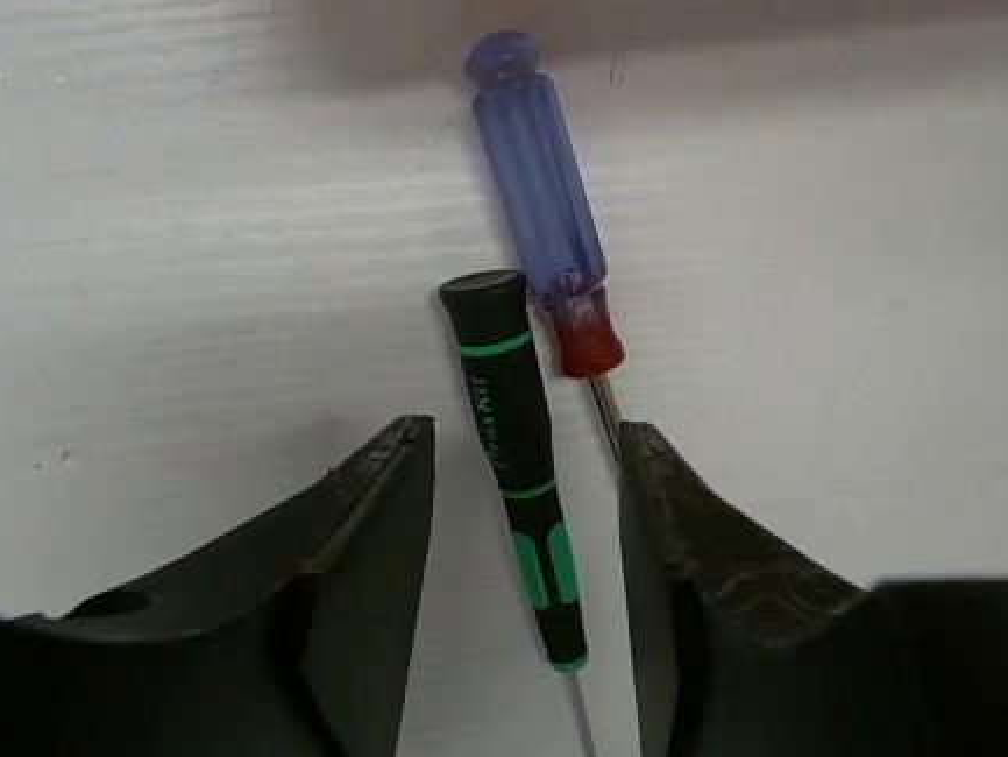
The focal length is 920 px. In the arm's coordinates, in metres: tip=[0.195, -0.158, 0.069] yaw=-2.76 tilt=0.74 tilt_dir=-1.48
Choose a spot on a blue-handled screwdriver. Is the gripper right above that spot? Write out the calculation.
Blue-handled screwdriver: at (536, 203)
Spot straight below the gripper: (477, 381)
Offset right in the picture ≈ 0.014 m
Offset up in the picture ≈ 0.037 m
Picture right, in the arm's axes = (cos(yaw), sin(yaw)) = (cos(-2.76), sin(-2.76)) = (-0.928, -0.372)
Picture up, in the arm's axes = (-sin(yaw), cos(yaw)) = (0.372, -0.928)
Move = offset right × picture right + offset up × picture up = 0.014 × (-0.928, -0.372) + 0.037 × (0.372, -0.928) = (0.001, -0.040) m
New position = tip + move = (0.195, -0.158) + (0.001, -0.040) = (0.196, -0.198) m
Length of the move = √(0.001² + (-0.040)²) = 0.040 m
Lined up (within 0.02 m)? 0.040 ≥ 0.02, so no
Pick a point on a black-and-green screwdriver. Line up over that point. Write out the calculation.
Black-and-green screwdriver: at (510, 448)
Spot straight below the gripper: (477, 381)
Offset right in the picture ≈ 0.008 m
Offset up in the picture ≈ -0.016 m
Picture right, in the arm's axes = (cos(yaw), sin(yaw)) = (cos(-2.76), sin(-2.76)) = (-0.928, -0.372)
Picture up, in the arm's axes = (-sin(yaw), cos(yaw)) = (0.372, -0.928)
Move = offset right × picture right + offset up × picture up = 0.008 × (-0.928, -0.372) + (-0.016) × (0.372, -0.928) = (-0.013, 0.012) m
New position = tip + move = (0.195, -0.158) + (-0.013, 0.012) = (0.182, -0.146) m
Length of the move = √((-0.013)² + 0.012²) = 0.018 m
Lined up before moving (within 0.02 m)? 0.018 < 0.02, so yes
